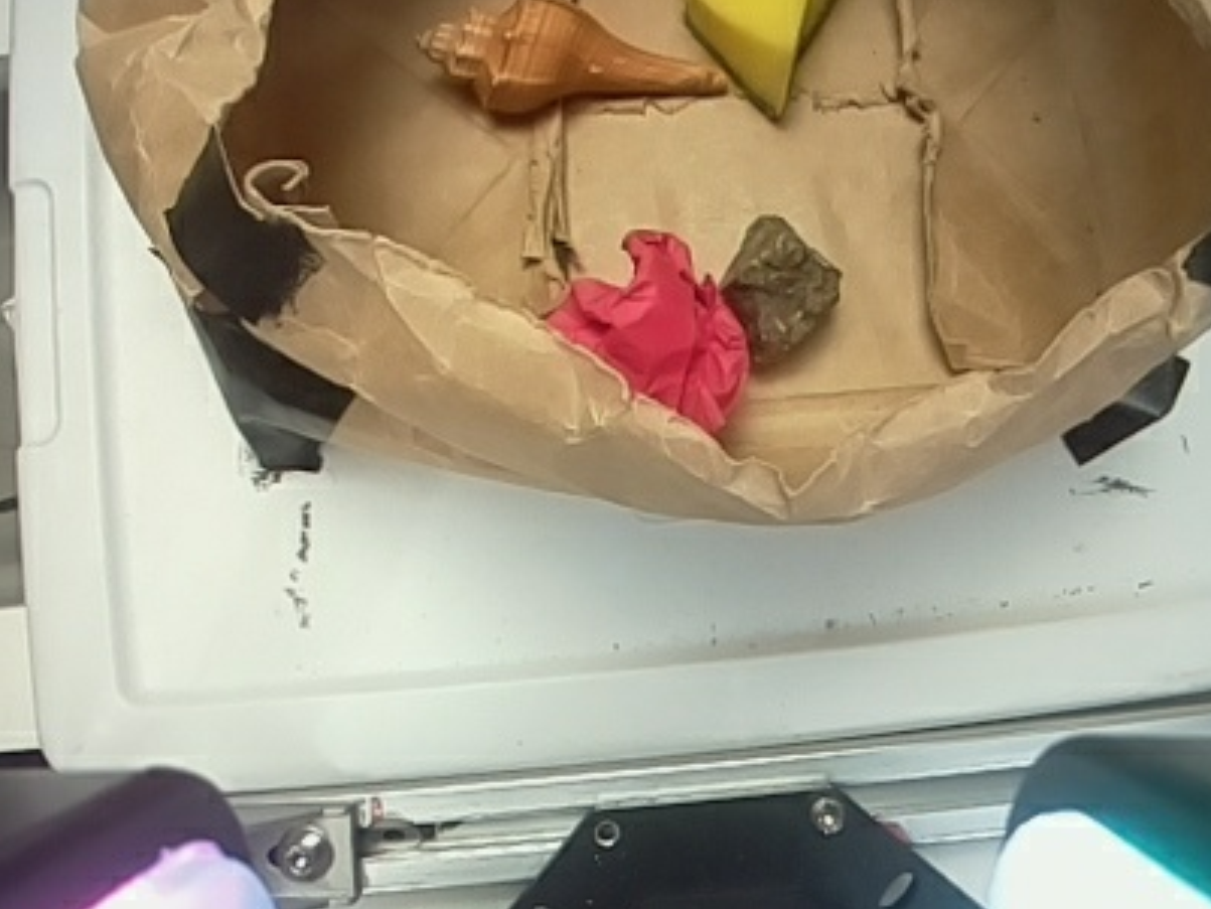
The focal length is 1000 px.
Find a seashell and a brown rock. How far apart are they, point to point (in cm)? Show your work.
Seashell: pixel (563, 55), depth ≈ 27.3 cm
Brown rock: pixel (786, 285), depth ≈ 26.2 cm
Gap in the image plane ≈ 8.9 cm
Depth gap = 27.3 - 26.2 = 1.1 cm
Straight-line distance = √(gap in the image plane² + depth gap²) = √(8.9² + 1.1²) = 9.0 cm
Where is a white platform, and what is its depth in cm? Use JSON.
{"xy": [674, 620], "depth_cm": 28.5}
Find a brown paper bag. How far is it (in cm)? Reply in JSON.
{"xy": [158, 28], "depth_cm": 20.3}
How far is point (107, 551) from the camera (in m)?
0.294
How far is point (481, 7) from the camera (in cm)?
29.8
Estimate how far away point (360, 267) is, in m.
0.167
